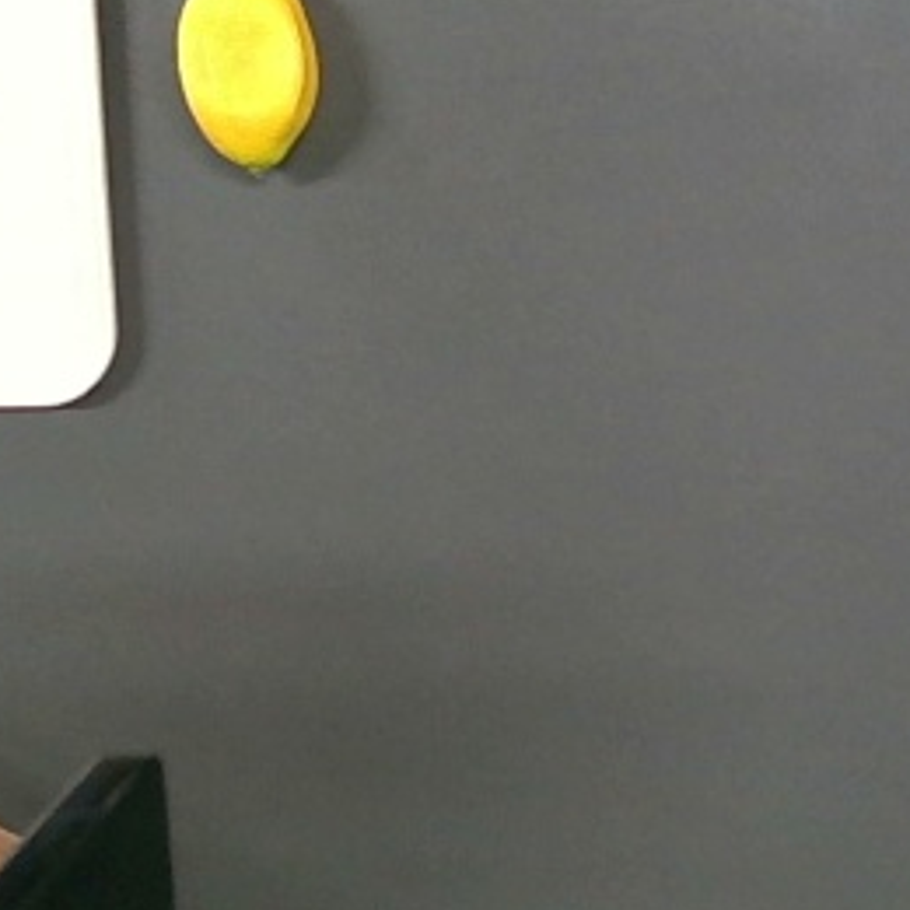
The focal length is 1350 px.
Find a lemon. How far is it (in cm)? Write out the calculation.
Location: (243, 26)
Opposite edges: (180, 70), (316, 70)
Span in the image = 316 - 180 = 136 px
Physical span ≈ 5.6 cm
Distance = focal length * physical span / span in the image = 1350 * 5.6 / 136 = 55.6 cm
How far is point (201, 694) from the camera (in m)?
0.629
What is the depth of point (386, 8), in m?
0.593
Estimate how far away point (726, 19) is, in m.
0.589
